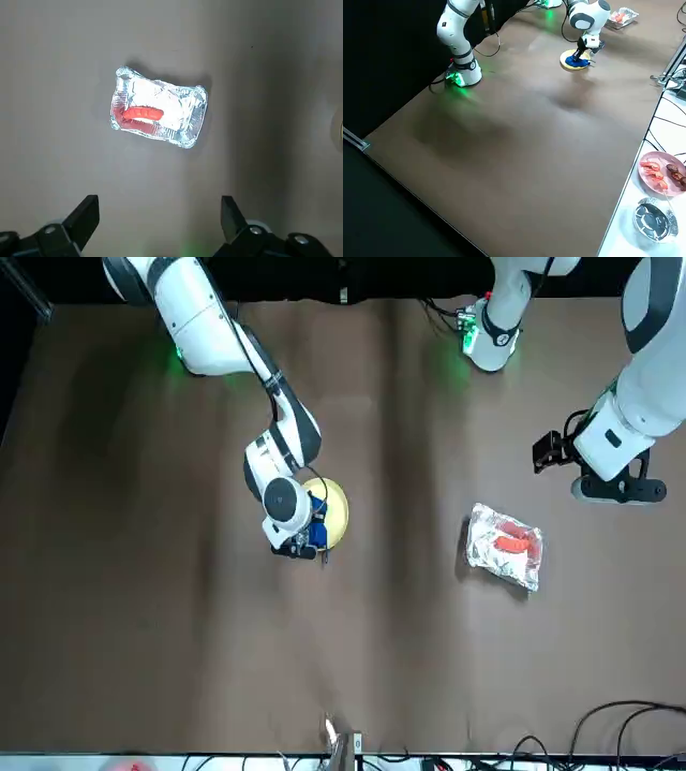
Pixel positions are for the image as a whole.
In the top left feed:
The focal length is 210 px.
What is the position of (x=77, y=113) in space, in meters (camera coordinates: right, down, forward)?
(-0.255, -0.049, 0.556)

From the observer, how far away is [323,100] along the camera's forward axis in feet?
1.722

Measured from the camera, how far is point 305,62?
503 mm

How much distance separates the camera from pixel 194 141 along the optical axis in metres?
0.515

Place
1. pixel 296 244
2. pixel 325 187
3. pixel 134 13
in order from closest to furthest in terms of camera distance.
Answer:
1. pixel 296 244
2. pixel 134 13
3. pixel 325 187

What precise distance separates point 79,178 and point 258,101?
54.2 centimetres

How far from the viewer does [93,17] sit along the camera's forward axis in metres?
0.495

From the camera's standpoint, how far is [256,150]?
0.565 meters

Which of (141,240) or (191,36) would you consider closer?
(191,36)

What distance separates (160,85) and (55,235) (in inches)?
16.80

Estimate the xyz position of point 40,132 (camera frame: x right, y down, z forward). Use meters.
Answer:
(-0.366, 0.003, 0.573)

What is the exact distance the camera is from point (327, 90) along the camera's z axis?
1.700 ft

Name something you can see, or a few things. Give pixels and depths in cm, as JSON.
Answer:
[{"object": "crinkled aluminum foil pan", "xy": [176, 125], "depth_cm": 53.7}, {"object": "red-orange sausage", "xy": [142, 113], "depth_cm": 53.1}]

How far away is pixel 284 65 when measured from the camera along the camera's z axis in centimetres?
50.7

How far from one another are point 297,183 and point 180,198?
0.335 m

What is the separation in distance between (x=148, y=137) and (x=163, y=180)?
13.4 centimetres

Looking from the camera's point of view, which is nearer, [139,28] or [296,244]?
[296,244]

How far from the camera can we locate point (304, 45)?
0.494 m
